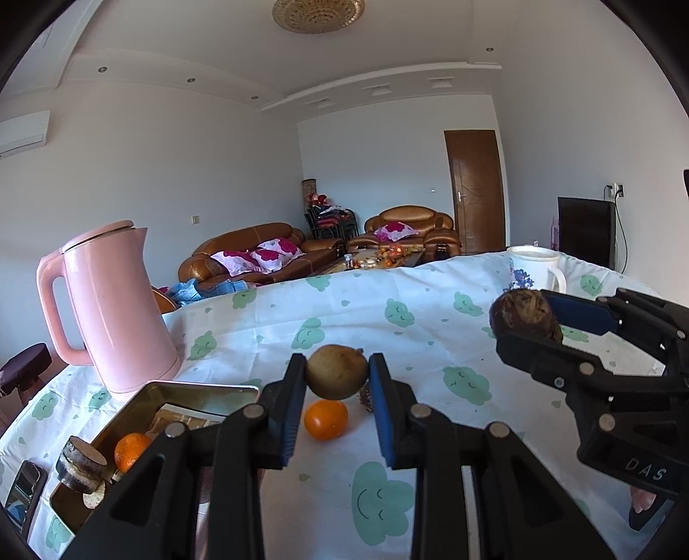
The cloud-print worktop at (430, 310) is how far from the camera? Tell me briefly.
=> It's about 40.9 centimetres away.
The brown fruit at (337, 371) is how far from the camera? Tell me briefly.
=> It's about 10.4 centimetres away.
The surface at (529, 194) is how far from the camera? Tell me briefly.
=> It's about 259.4 centimetres away.
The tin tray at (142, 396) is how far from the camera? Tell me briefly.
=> It's about 20.8 centimetres away.
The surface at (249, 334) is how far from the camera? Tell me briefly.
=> It's about 39.0 centimetres away.
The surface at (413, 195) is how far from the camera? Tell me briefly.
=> It's about 396.4 centimetres away.
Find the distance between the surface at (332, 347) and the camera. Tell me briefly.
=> Maybe 11.4 centimetres.
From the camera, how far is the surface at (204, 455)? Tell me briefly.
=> That's 6.0 centimetres.
